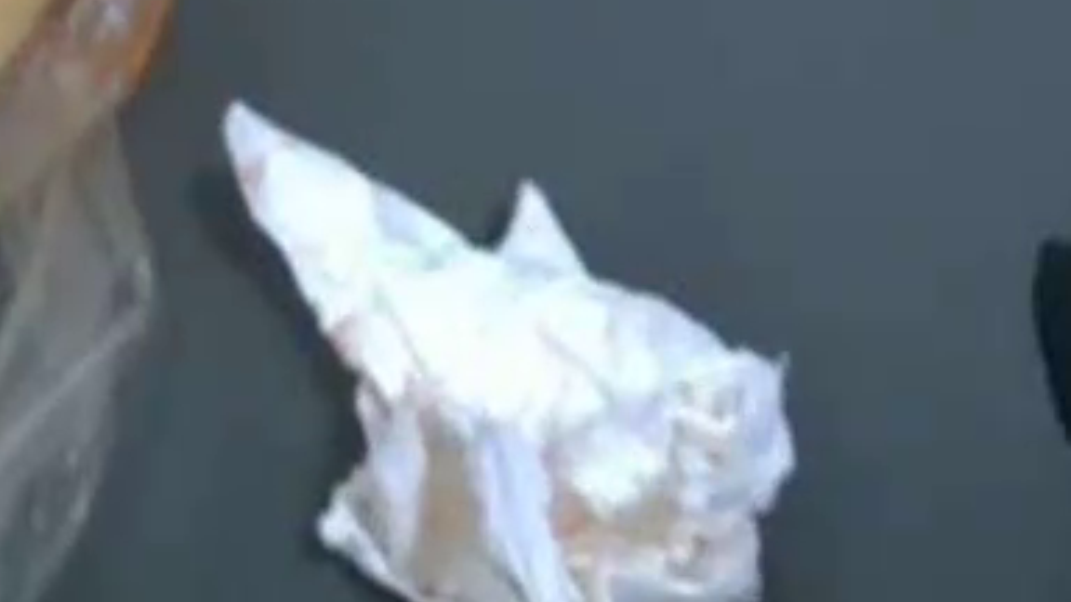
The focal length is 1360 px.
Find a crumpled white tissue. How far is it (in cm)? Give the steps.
Pixel: (550, 452)
Edges: (282, 262), (757, 598)
Apparent size = √((757 - 282)² + (598 - 262)²) = 582 px
Real size ≈ 6.3 cm
Distance from the camera = focal length × real size / apparent size = 1360 × 6.3 / 582 = 14.7 cm
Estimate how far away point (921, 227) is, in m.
0.187
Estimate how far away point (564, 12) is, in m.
0.199
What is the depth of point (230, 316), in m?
0.170
